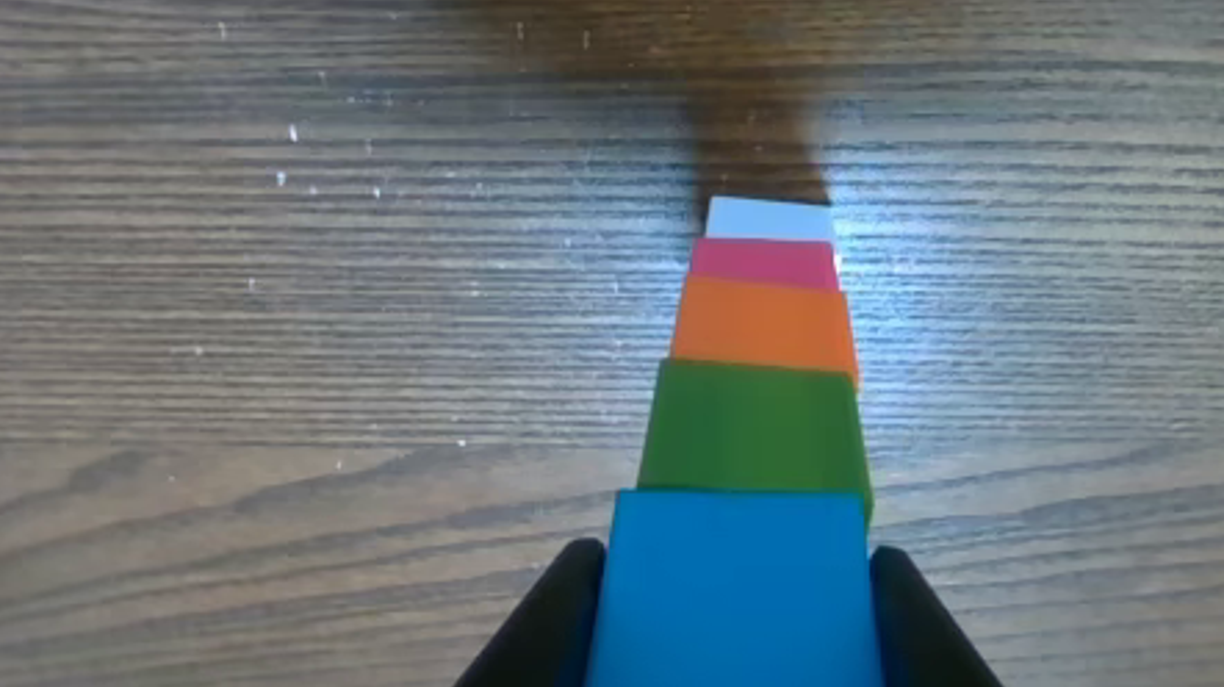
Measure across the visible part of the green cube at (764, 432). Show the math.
Physical size: about 2.5 cm
Edge pixels: (652, 418), (863, 446)
Size in the image = sqrt((863 - 652)^2 + (446 - 418)^2) = 213 px
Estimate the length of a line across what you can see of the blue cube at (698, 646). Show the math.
Physical size: about 2.4 cm
Edge pixels: (594, 646), (876, 646)
Size in the image = 876 - 594 = 282 px
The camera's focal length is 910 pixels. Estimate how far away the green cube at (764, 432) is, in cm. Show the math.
Distance = focal length * physical size / size in the image = 910 * 2.5 / 213 = 10.7 cm
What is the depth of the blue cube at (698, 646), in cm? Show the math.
Distance = focal length * physical size / size in the image = 910 * 2.4 / 282 = 7.7 cm
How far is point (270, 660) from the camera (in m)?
0.255
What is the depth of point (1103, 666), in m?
0.246
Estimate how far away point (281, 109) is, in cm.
18.5
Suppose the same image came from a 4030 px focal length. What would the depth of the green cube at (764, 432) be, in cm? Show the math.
Distance = focal length * physical size / size in the image = 4030 * 2.5 / 213 = 47.3 cm
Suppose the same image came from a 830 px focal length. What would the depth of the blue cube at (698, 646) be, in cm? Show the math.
Distance = focal length * physical size / size in the image = 830 * 2.4 / 282 = 7.1 cm
